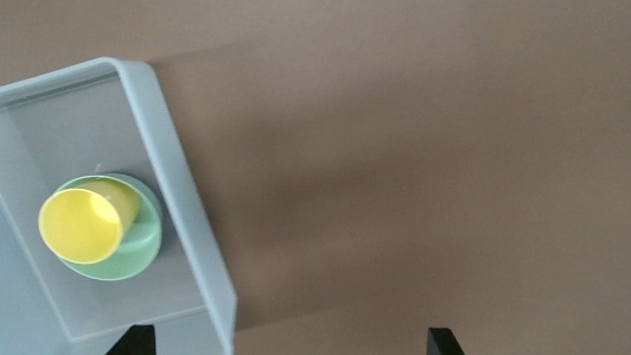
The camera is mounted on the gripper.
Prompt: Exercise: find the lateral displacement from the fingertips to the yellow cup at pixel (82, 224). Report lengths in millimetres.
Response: 218 mm to the left

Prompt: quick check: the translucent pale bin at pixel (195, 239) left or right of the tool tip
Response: Left

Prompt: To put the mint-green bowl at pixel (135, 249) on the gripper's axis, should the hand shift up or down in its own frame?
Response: Down

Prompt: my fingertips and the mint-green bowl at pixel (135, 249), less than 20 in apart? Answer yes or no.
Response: Yes

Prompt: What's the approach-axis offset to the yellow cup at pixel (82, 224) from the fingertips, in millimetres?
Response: 269 mm

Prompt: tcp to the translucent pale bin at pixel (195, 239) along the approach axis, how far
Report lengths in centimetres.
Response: 27.9 cm

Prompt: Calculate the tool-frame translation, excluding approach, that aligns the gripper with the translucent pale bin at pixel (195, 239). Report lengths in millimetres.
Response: 114 mm to the left / 39 mm down

